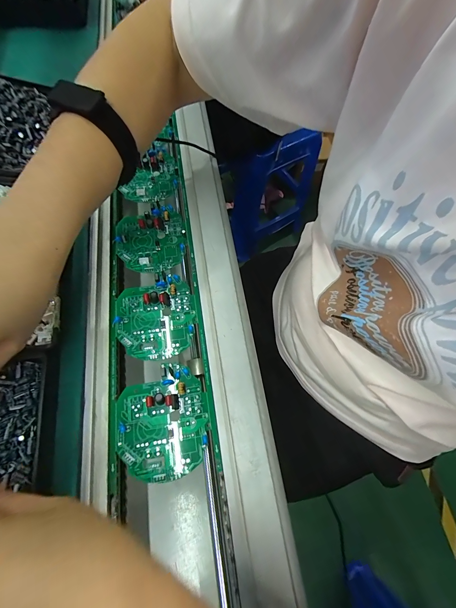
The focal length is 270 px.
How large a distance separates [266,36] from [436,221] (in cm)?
19.3

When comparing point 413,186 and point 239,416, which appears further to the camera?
point 239,416

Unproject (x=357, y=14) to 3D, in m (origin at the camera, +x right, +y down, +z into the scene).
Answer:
(0.089, -0.200, 0.185)

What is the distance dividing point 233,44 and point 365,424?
42.9 centimetres

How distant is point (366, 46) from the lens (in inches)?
7.52

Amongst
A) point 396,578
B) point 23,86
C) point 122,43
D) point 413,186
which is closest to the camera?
point 413,186

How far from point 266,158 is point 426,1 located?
0.687 metres

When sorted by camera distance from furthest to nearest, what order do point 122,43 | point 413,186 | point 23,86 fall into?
1. point 23,86
2. point 122,43
3. point 413,186

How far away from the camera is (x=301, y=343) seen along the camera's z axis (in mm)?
358

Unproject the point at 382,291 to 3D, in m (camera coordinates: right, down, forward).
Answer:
(0.138, -0.012, 0.240)

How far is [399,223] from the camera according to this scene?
0.199m

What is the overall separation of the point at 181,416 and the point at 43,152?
24.4 centimetres

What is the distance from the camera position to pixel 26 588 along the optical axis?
0.103m

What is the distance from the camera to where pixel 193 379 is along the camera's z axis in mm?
266

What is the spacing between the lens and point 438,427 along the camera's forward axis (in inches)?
10.76

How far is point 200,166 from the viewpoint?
0.368 meters

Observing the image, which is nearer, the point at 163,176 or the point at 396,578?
the point at 163,176

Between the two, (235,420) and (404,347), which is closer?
(404,347)

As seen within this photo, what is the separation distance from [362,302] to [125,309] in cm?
24.0

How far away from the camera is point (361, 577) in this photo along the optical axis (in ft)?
2.563

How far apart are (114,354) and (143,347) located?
0.097 feet

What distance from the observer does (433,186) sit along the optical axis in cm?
18.0

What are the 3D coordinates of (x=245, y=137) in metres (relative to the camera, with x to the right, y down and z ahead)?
(0.046, -0.432, 0.697)
